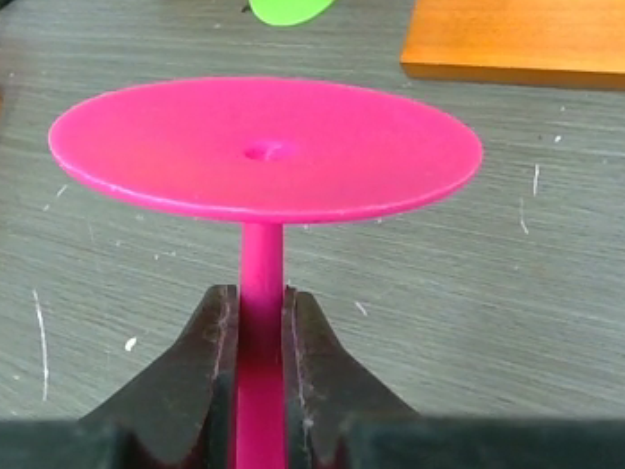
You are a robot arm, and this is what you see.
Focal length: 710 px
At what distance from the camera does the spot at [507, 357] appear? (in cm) 35.0 cm
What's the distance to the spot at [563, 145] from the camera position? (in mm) 373 mm
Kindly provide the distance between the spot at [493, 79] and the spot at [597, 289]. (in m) 0.128 m
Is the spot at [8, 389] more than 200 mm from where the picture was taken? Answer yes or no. Yes
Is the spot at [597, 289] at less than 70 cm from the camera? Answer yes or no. Yes
